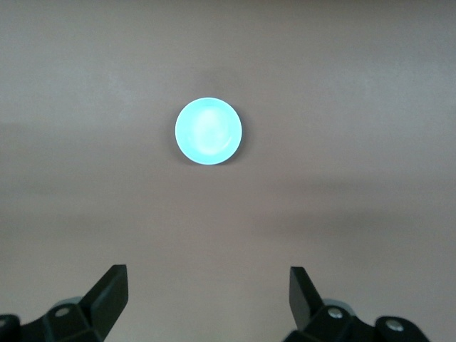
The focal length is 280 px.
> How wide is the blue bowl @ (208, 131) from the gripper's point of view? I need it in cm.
12 cm or so.
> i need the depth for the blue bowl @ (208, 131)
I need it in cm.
53 cm, roughly.
